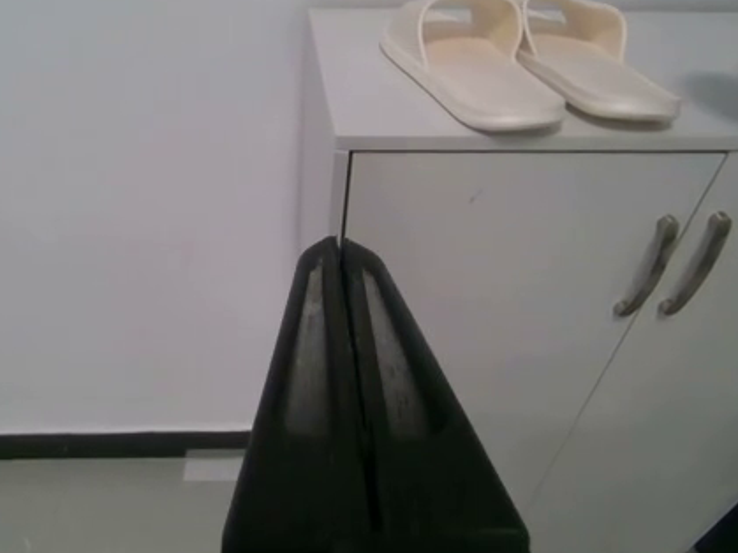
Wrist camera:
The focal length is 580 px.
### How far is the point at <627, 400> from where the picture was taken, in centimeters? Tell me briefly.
From where the picture was taken, the point at <627, 400> is about 60.6 cm away.

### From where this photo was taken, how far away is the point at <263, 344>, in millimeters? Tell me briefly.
The point at <263, 344> has a depth from the camera of 860 mm.

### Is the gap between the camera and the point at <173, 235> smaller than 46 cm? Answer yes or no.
No

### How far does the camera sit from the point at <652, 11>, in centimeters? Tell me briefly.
The z-distance from the camera to the point at <652, 11> is 66.3 cm.

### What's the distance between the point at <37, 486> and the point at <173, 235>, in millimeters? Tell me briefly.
Between the point at <37, 486> and the point at <173, 235>, the distance is 579 mm.

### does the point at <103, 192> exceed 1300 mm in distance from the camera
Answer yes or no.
No

